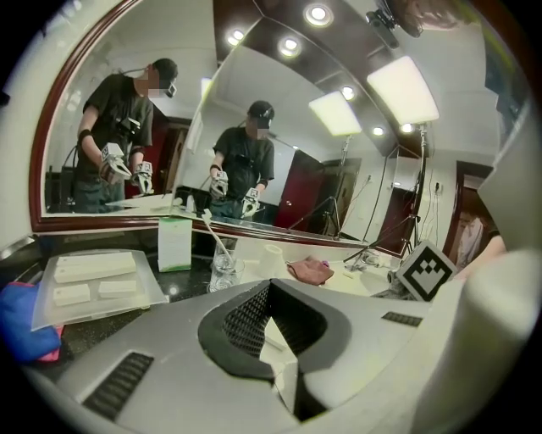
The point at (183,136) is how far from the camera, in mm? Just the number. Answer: 1743
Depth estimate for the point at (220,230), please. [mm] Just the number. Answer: 416
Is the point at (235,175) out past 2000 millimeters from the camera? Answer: no
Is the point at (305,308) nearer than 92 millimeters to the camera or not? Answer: yes
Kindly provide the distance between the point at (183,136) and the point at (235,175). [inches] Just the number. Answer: 68.1
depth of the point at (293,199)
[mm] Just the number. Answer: 2064
